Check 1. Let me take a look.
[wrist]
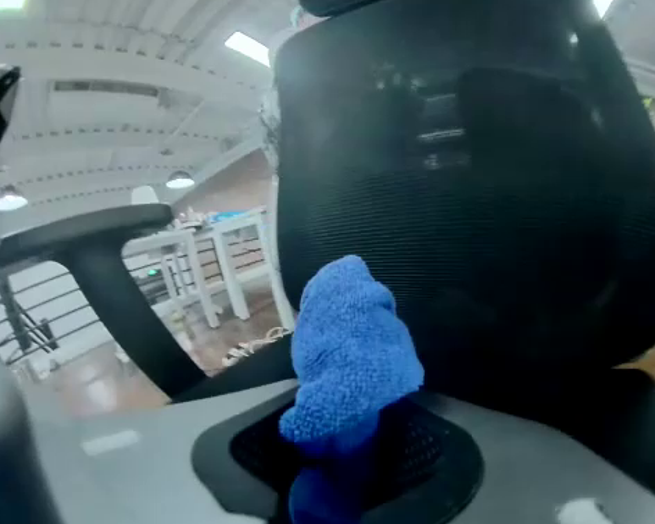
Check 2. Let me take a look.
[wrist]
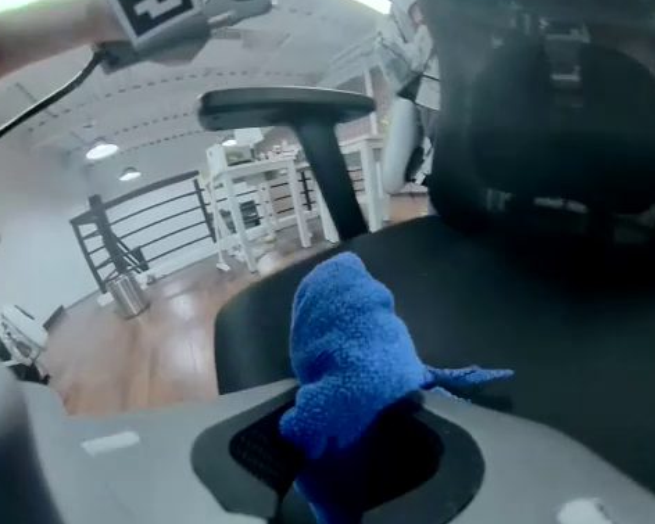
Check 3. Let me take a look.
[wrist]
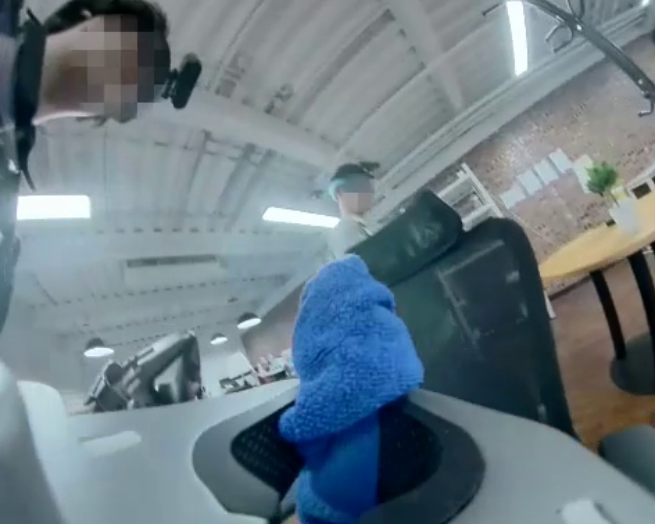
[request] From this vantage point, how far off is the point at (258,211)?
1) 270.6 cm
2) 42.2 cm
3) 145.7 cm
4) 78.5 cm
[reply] 1
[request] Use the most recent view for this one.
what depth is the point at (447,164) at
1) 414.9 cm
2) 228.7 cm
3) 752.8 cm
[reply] 2
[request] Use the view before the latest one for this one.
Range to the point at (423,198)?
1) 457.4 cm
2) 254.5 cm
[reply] 2
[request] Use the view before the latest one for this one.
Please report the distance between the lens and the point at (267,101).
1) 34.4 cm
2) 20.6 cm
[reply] 2
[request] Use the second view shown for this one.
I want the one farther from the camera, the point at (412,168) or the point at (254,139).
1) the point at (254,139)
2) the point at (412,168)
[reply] 1
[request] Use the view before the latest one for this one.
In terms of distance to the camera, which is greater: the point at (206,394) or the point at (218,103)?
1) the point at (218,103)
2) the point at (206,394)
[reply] 2
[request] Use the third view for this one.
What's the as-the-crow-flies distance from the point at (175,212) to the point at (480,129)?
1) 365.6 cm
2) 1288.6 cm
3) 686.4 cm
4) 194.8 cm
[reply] 1
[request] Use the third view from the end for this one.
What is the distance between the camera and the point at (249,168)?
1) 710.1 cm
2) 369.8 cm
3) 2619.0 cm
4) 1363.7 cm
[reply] 2
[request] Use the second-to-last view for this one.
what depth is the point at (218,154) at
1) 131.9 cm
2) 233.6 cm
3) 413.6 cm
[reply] 1
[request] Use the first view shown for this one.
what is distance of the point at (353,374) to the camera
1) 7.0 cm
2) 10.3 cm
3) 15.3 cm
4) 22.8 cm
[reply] 1
